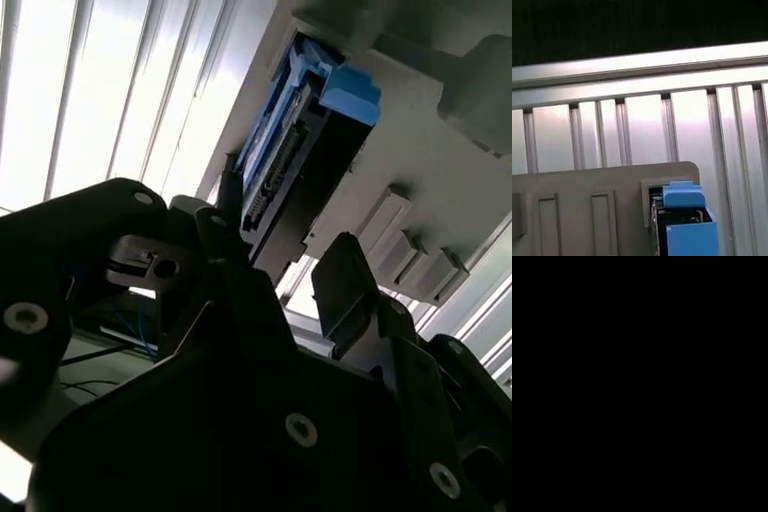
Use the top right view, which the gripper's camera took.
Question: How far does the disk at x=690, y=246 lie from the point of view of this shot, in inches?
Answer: 5.5 inches.

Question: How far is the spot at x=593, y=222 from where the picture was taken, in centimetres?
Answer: 28.3 centimetres.

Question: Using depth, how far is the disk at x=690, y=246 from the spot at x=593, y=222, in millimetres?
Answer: 158 millimetres.

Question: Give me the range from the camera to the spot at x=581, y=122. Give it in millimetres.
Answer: 311 millimetres.

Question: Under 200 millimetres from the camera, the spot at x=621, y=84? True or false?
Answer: False.

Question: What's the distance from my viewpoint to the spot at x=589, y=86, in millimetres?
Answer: 315 millimetres.

